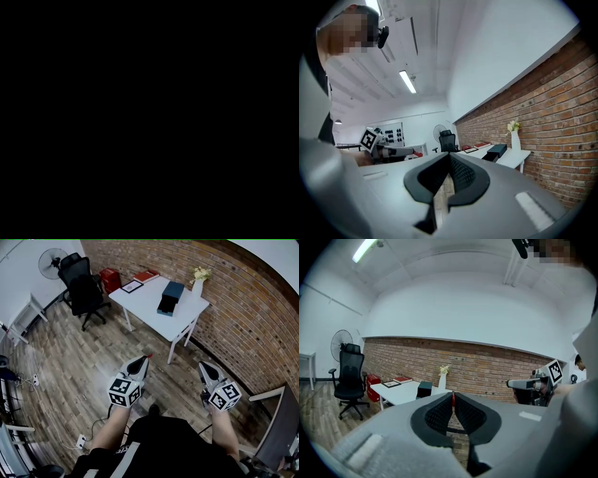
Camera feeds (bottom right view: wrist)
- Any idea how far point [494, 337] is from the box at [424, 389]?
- 1033 mm
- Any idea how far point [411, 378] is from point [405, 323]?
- 940 mm
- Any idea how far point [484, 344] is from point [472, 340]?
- 172 mm
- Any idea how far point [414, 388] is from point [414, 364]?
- 426 mm
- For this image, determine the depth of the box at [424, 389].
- 741 mm
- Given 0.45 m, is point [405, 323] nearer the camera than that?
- no
